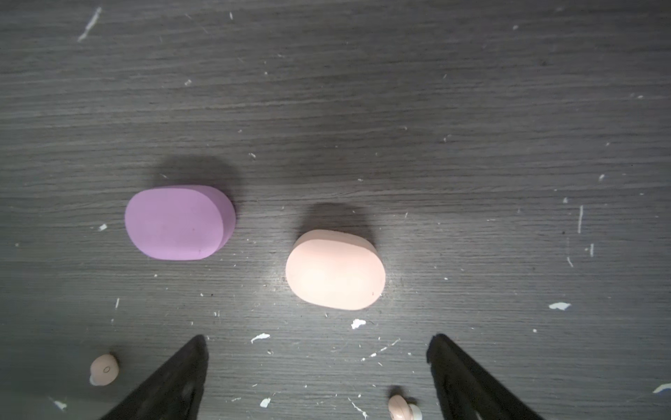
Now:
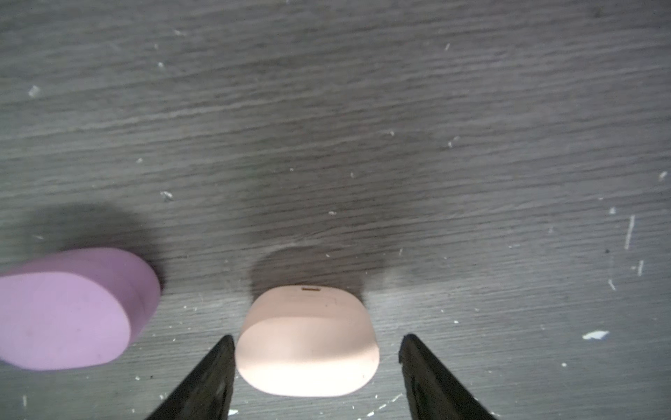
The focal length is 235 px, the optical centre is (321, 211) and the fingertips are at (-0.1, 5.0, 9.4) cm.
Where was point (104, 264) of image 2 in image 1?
[212, 192]
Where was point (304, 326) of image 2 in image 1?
[335, 248]
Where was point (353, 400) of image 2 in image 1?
[360, 339]
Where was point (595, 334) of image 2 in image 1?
[559, 305]
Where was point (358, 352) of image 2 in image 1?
[371, 274]
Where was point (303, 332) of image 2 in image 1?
[335, 252]
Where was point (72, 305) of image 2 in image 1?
[193, 212]
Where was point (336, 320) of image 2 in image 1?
[358, 247]
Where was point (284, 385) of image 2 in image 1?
[316, 295]
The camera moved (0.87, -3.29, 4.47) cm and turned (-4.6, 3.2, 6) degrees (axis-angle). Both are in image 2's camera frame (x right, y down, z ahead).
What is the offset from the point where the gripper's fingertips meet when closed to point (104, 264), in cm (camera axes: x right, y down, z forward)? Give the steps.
Same point in image 1: (212, 192)
Lens distortion: small
Corrected for the turn = (212, 192) rotated by (4.6, -3.2, -6) degrees = (192, 185)
Parallax in x = 192 - 104 = 88 px
Pixels from centre = 192 - 321 = -129 px
Depth = (focal length · move right - pixels from centre · move ahead) / parallax = (235 · 0.87 - (-129) · 4.47) / 88 = (204.45 - (-576.63)) / 88 = 781.08 / 88 = 8.9 cm
Right of the camera = (x - centre x) · depth / focal length = (104 - 321) · 8.9 / 235 = -8.2 cm
Down from the camera = (y - centre y) · depth / focal length = (264 - 211) · 8.9 / 235 = 2.0 cm
From the fingertips = (right, down, depth) - fingertips = (-8.2, 2.0, 8.9) - (-0.1, 5.0, 9.4) = (-8.1, -3.0, -0.5) cm
Between the fingers? no
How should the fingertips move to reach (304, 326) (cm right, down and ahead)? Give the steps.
Same point in image 1: (335, 248)
Lens distortion: small
Corrected for the turn = (335, 248) rotated by (4.6, -3.2, -6) degrees = (325, 228)
Parallax in y = 228 - 326 = -98 px
Pixels from centre = 228 - 211 = 17 px
Depth = (focal length · move down - pixels from centre · move ahead) / parallax = (235 · (-3.29) - 17 · 4.47) / (-98) = (-773.15 - 75.99) / (-98) = -849.14 / (-98) = 8.7 cm
Right of the camera ≈ -0.6 cm
Down from the camera ≈ 3.9 cm
From the fingertips = (right, down, depth) - fingertips = (-0.6, 3.9, 8.7) - (-0.1, 5.0, 9.4) = (-0.5, -1.1, -0.7) cm
Between the fingers? maybe
